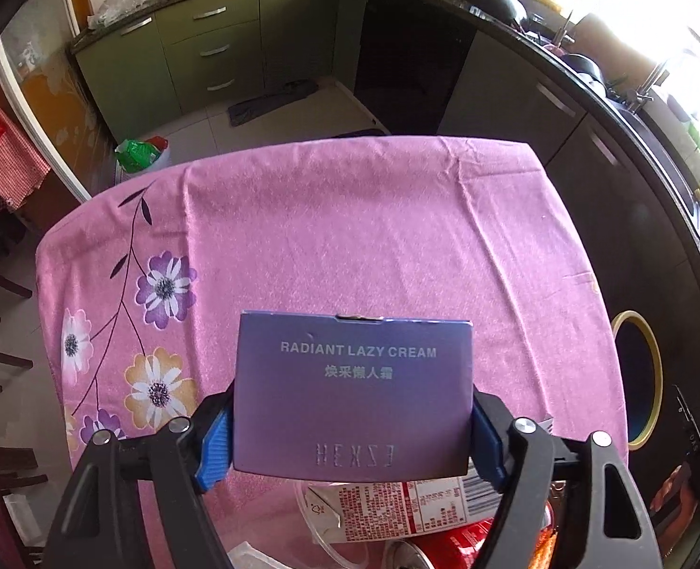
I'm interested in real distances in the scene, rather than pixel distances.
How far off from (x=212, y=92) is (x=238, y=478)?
161.7 cm

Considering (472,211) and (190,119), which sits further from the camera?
(190,119)

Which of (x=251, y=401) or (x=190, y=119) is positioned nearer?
(x=251, y=401)

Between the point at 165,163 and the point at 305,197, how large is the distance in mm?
1149

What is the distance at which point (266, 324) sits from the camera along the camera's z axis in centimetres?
8.7

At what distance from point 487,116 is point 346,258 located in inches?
31.58

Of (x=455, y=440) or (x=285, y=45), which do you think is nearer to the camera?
(x=455, y=440)

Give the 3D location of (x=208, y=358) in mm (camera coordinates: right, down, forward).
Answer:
(-106, 55, 196)

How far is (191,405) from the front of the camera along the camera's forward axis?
180mm

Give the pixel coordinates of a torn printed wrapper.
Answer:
(401, 504)

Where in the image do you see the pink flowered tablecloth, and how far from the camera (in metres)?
(345, 229), 0.246 metres

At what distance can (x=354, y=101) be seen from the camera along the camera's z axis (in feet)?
4.440

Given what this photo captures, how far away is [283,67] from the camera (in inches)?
47.05

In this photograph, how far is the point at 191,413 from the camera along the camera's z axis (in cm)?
17.8

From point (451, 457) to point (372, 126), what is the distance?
150.5cm

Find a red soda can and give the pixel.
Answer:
[430,561]

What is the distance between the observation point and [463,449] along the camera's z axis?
7.8 cm

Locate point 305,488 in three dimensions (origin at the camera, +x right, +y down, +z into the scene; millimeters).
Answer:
(-32, 143, 167)

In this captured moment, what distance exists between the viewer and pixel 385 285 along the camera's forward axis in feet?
0.762

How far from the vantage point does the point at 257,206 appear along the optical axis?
238 millimetres
